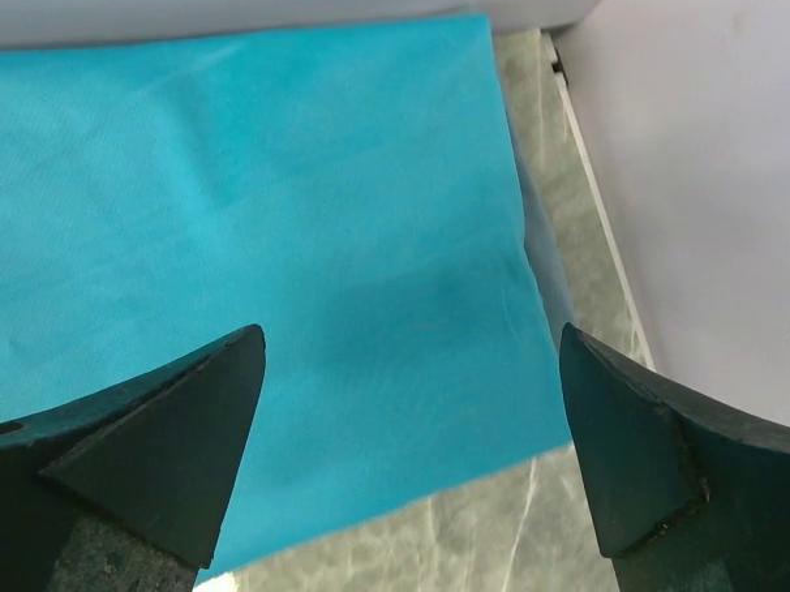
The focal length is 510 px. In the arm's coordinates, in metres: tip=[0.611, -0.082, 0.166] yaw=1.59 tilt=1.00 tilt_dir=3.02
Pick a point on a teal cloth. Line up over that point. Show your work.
Teal cloth: pixel (310, 184)
Going straight down, the gripper lands at: (379, 336)
Error right in the picture ~ -0.031 m
Error up in the picture ~ 0.066 m
Picture right, in the arm's axes = (cos(yaw), sin(yaw)) = (cos(1.59), sin(1.59)) = (-0.019, 1.000)
Picture up, in the arm's axes = (-sin(yaw), cos(yaw)) = (-1.000, -0.019)
Move = error right * picture right + error up * picture up = -0.031 * (-0.019, 1.000) + 0.066 * (-1.000, -0.019) = (-0.065, -0.032) m
Target = tip + move = (0.611, -0.082) + (-0.065, -0.032) = (0.546, -0.114) m
Distance to move = sqrt((-0.065)**2 + (-0.032)**2) = 0.072 m
Lined up already (within 0.02 m)? 0.072 >= 0.02, so no
